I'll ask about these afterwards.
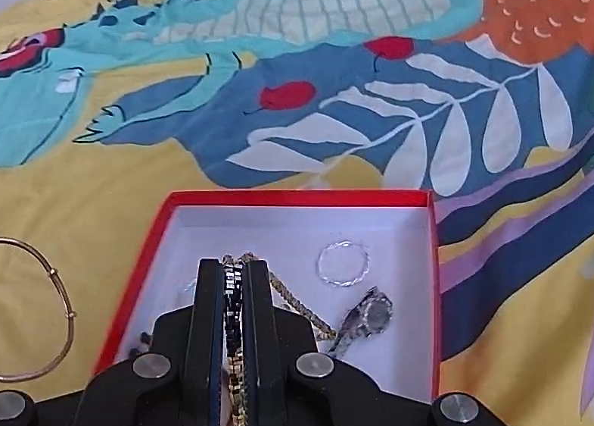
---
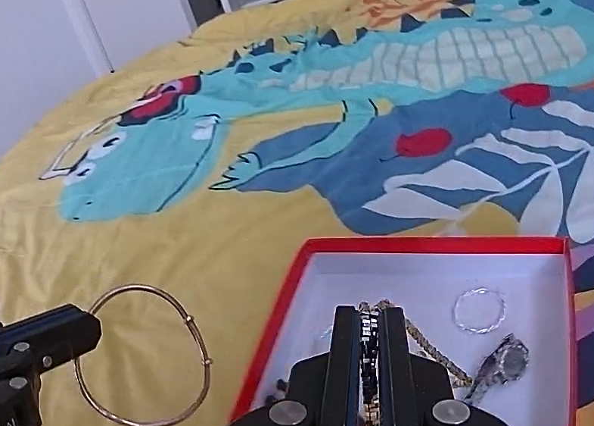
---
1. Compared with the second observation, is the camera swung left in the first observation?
no
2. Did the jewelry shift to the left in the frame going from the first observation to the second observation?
no
